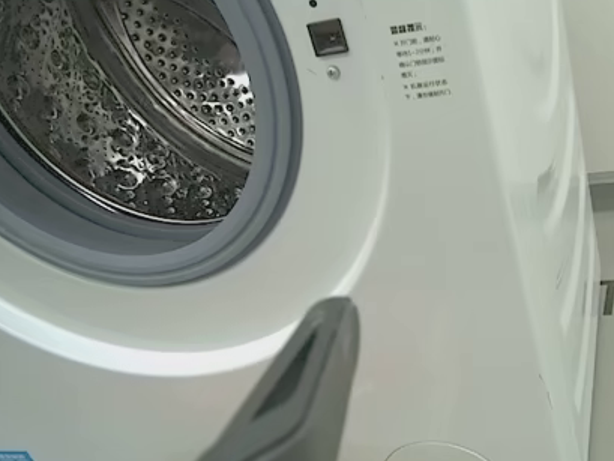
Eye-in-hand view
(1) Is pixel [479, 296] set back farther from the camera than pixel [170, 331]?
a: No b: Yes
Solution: a
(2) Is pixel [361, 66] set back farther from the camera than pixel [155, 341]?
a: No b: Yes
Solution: a
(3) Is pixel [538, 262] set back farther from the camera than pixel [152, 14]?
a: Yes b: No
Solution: b
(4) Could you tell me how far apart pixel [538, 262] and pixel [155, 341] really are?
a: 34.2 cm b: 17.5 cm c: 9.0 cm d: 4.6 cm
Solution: a
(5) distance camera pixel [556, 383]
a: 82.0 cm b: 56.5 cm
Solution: b
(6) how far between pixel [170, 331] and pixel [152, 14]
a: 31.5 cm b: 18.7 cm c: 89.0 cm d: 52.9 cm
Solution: a
